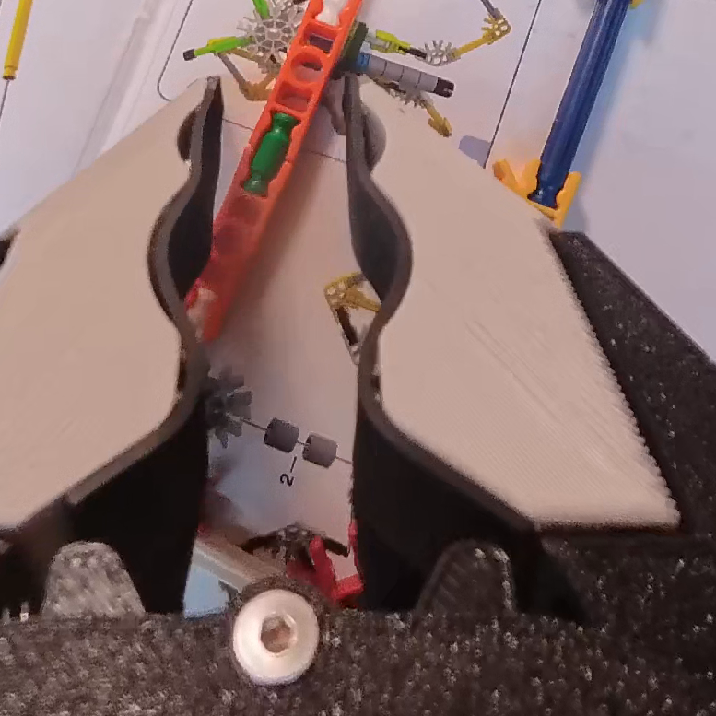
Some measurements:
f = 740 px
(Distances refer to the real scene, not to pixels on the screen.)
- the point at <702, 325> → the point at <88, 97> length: 132 millimetres.
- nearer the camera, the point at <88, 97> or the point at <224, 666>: The point at <224, 666>.
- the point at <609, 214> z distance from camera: 150 millimetres.
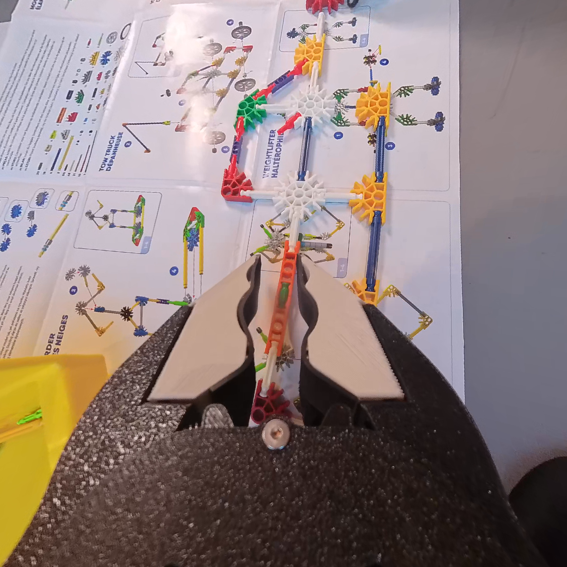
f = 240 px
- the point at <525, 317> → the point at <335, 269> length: 110 millimetres.
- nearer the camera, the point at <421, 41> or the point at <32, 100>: The point at <421, 41>.
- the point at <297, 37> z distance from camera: 206 millimetres.
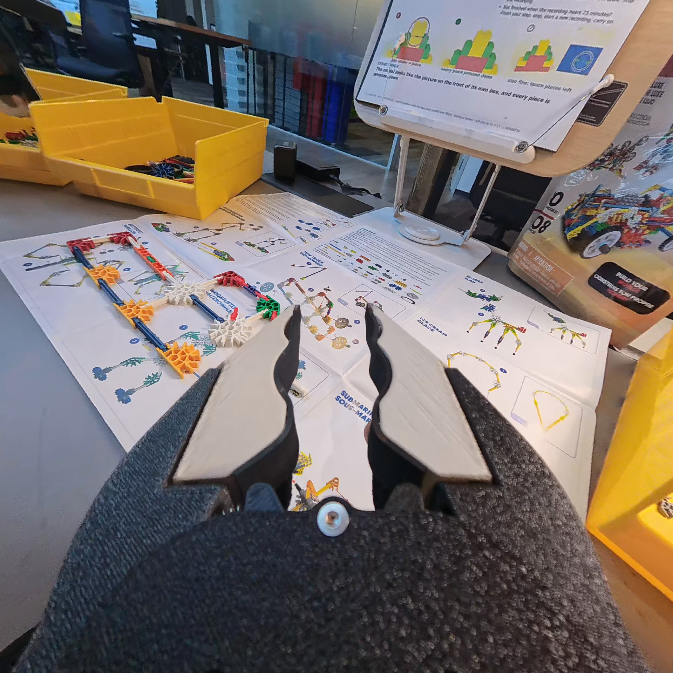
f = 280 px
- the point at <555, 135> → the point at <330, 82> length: 5039 millimetres.
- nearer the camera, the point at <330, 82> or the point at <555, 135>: The point at <555, 135>.
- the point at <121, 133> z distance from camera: 472 millimetres.
